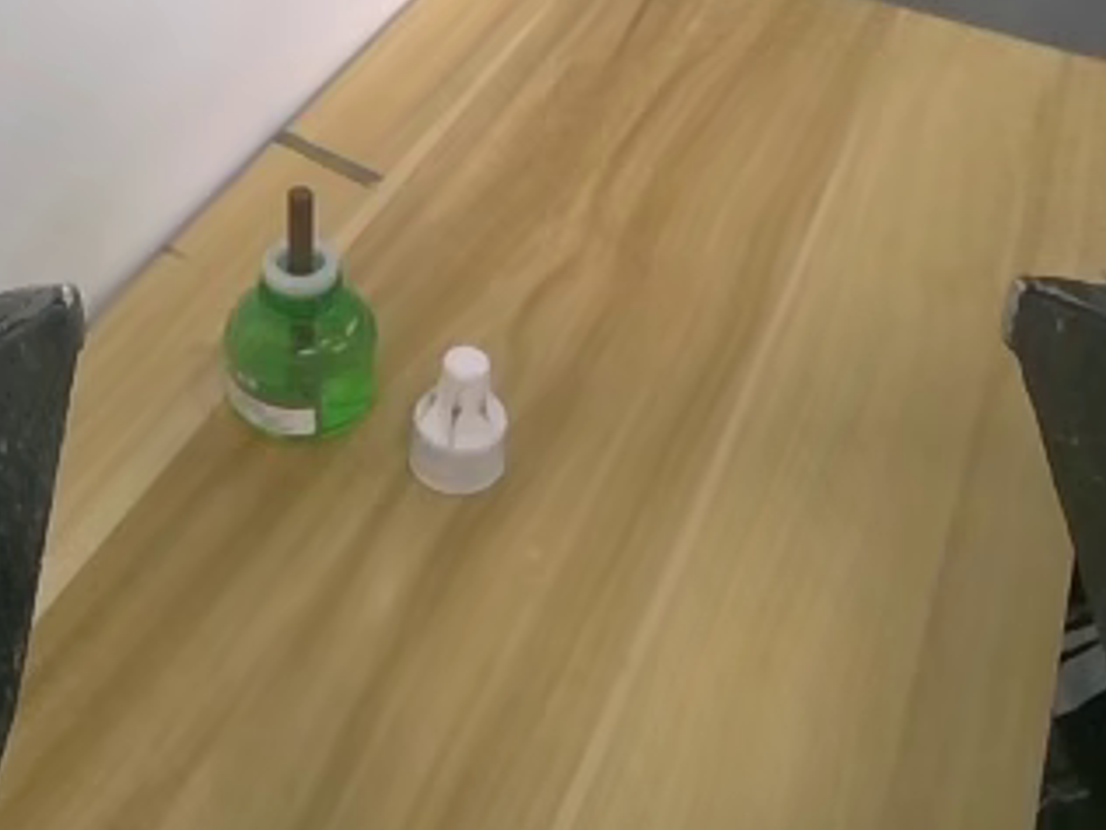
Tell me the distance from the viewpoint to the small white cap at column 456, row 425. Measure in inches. 15.3
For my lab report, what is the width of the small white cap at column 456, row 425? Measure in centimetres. 2.7
